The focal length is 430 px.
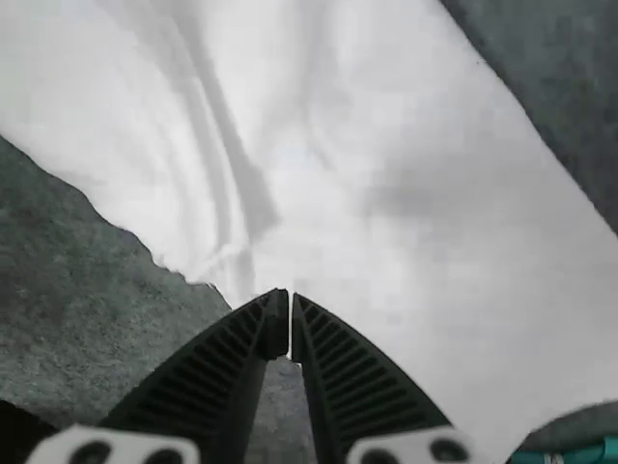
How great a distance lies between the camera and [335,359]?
10.3 cm

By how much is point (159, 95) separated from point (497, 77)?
4.85 inches

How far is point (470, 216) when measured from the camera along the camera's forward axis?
7.19 inches

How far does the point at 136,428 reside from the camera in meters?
0.077

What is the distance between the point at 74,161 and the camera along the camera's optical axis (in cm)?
17.7

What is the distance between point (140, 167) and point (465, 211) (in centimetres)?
13.5

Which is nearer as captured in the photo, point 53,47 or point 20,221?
point 53,47

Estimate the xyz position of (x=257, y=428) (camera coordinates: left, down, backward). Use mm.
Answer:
(36, 114, -255)

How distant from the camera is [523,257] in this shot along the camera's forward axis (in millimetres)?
191

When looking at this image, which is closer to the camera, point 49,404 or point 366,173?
point 366,173

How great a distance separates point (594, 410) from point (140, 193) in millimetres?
258

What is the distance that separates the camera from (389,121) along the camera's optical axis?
165mm

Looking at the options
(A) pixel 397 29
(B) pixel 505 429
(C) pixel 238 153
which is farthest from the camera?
(B) pixel 505 429

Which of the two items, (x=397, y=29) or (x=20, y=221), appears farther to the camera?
(x=20, y=221)

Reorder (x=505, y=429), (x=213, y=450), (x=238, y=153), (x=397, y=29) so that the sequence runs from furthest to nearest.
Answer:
(x=505, y=429) > (x=238, y=153) > (x=397, y=29) > (x=213, y=450)

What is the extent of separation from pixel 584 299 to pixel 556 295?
13 mm

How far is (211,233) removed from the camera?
0.628ft

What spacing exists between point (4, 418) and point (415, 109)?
27.6 cm

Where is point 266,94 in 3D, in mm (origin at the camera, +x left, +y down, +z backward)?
(19, -51, -161)

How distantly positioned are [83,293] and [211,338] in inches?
5.35

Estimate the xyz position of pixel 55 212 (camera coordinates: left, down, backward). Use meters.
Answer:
(0.114, -0.009, -0.189)

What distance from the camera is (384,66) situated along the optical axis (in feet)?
0.508

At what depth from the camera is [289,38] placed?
0.151 m
